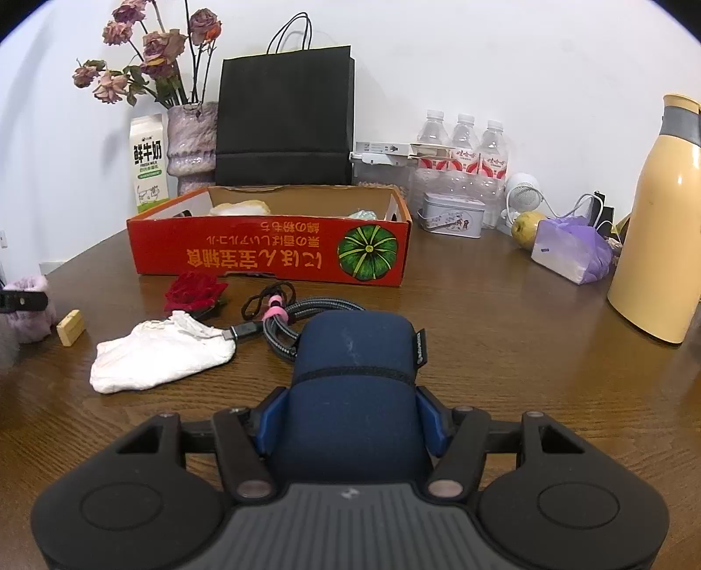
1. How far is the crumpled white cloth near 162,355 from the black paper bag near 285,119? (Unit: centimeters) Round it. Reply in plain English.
The distance is about 48 centimeters.
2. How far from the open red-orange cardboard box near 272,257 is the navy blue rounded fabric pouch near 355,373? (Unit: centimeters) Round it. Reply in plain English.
Looks like 23 centimeters.
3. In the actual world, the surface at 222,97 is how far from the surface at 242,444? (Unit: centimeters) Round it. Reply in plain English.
I'd say 64 centimeters.
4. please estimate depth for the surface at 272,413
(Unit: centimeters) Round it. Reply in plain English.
Close to 10 centimeters.
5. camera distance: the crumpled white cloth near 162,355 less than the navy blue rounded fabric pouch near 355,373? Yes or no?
no
